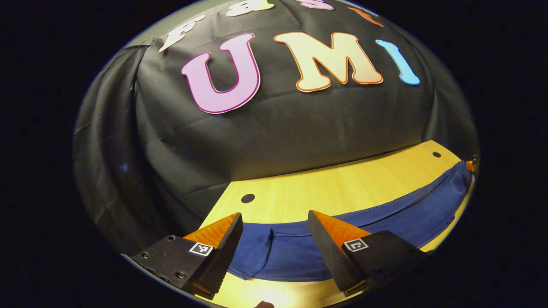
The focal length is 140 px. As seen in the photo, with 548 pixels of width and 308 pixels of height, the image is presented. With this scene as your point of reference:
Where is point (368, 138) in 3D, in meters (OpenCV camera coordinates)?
(0.364, -0.080, 0.432)

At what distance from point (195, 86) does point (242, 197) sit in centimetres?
50.6

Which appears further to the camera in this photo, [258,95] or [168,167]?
[168,167]

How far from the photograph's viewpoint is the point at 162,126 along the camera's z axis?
45.5cm

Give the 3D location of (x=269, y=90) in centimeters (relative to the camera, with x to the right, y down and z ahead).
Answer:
(-1.3, -22.9, 37.2)

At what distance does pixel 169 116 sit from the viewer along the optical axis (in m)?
0.433

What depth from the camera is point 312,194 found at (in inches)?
16.02

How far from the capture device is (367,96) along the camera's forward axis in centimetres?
34.8

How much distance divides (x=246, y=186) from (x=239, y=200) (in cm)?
9.0

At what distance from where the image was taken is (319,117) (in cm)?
40.8

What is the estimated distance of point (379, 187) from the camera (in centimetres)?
32.0

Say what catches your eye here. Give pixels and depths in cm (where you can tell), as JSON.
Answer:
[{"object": "bench", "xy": [334, 188], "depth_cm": 40.0}, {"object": "jeans", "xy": [385, 217]}]

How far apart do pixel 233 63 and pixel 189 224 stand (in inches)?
38.09

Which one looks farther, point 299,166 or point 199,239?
point 299,166

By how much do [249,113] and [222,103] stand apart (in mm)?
101

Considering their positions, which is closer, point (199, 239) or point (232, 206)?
point (199, 239)

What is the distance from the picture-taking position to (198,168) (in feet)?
1.840

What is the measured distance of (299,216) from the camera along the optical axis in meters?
0.336
